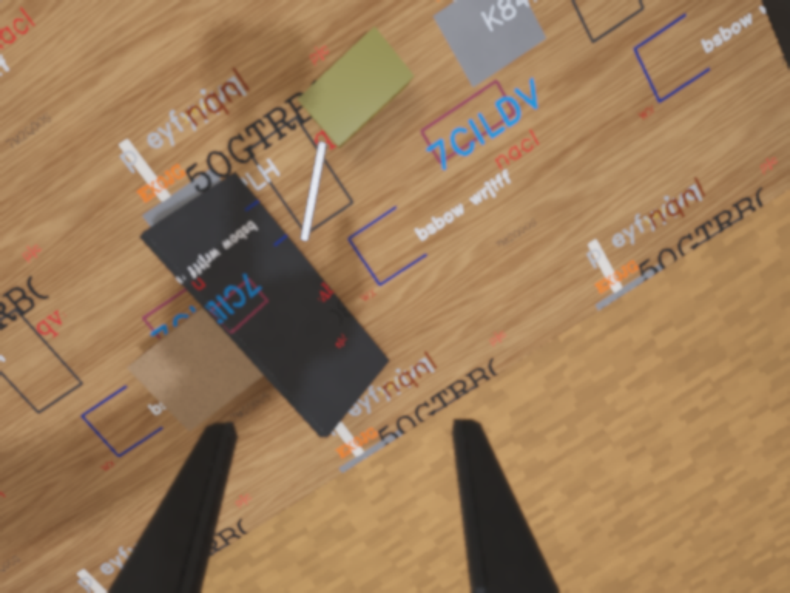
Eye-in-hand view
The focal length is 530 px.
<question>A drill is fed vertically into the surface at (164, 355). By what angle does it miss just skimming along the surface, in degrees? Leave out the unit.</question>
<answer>90</answer>
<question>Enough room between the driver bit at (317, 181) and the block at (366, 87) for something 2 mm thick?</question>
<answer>Yes.</answer>
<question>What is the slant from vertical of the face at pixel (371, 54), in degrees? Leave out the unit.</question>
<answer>90</answer>
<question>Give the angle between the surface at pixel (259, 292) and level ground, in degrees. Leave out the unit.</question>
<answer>42</answer>
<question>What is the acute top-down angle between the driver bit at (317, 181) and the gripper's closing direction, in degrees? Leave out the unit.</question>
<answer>77</answer>
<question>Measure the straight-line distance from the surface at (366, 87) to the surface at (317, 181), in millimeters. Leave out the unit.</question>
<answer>74</answer>
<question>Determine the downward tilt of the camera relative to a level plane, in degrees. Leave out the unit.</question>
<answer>76</answer>
